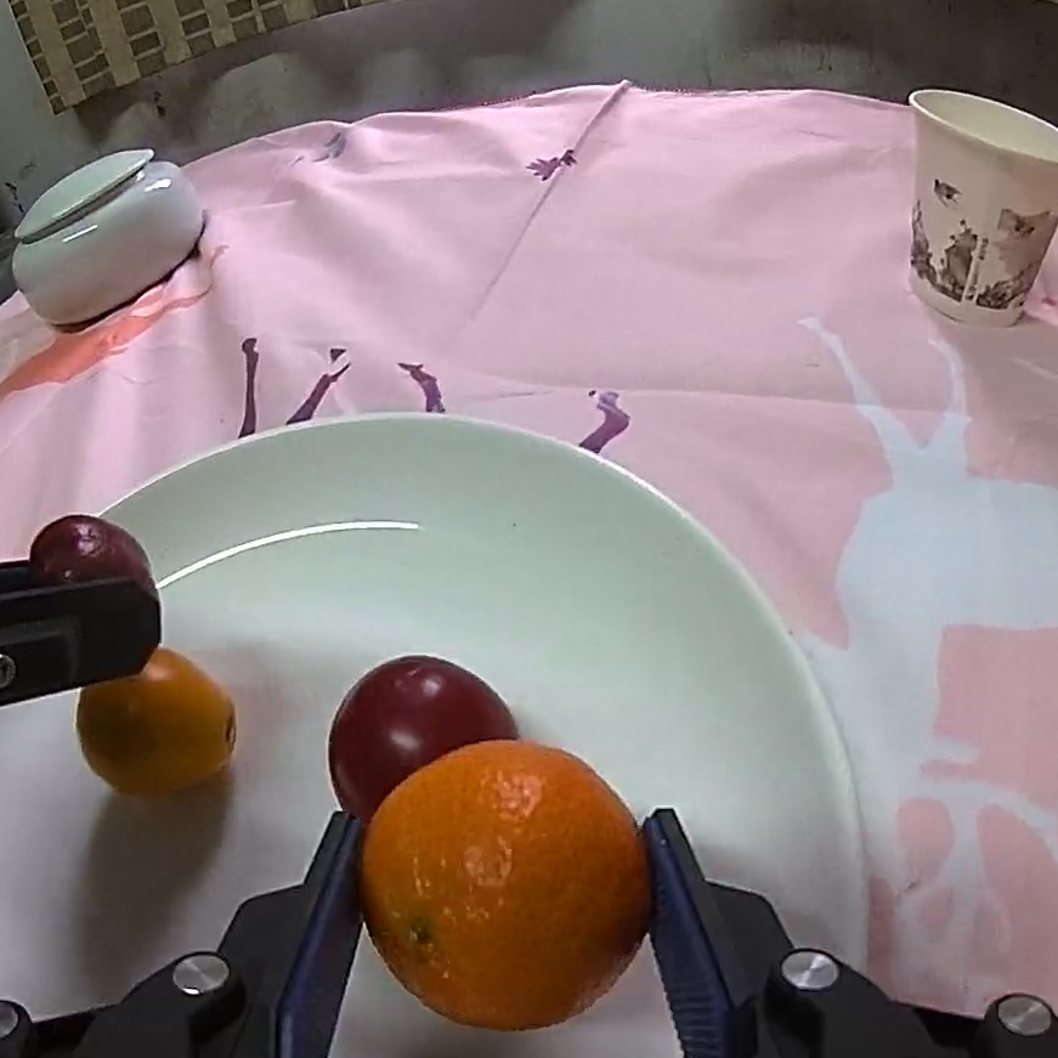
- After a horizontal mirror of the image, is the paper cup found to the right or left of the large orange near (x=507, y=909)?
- left
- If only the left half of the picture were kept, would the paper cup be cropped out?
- yes
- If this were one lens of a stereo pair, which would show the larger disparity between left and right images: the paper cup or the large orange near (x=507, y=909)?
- the large orange
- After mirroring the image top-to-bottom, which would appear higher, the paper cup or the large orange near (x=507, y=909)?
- the large orange
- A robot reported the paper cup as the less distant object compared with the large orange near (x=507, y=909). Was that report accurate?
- no
